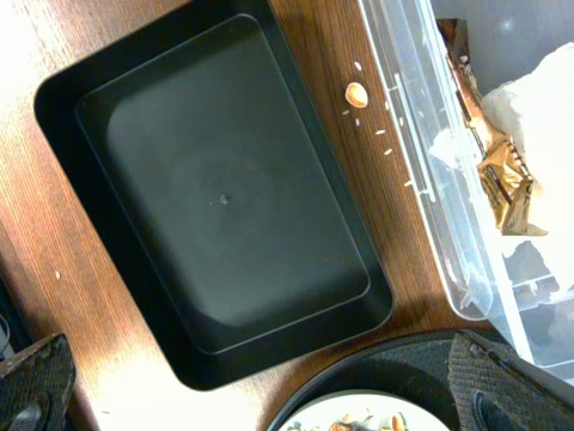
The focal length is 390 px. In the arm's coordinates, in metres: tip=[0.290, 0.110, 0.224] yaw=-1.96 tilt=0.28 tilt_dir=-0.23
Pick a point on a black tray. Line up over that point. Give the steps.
Black tray: at (179, 120)
Where the gripper would land: (276, 207)
Gap right in the image ≈ -0.079 m
Gap up in the image ≈ 0.070 m
Image right, in the arm's axes = (cos(yaw), sin(yaw)) = (cos(-1.96), sin(-1.96)) = (-0.379, -0.925)
Image up, in the arm's axes = (-sin(yaw), cos(yaw)) = (0.925, -0.379)
Move = gap right × image right + gap up × image up = -0.079 × (-0.379, -0.925) + 0.070 × (0.925, -0.379) = (0.095, 0.047) m
New position = tip + move = (0.290, 0.110) + (0.095, 0.047) = (0.385, 0.157) m
Distance to move = √(0.095² + 0.047²) = 0.106 m
Lined up before moving (within 0.02 m)? 0.106 ≥ 0.02, so no
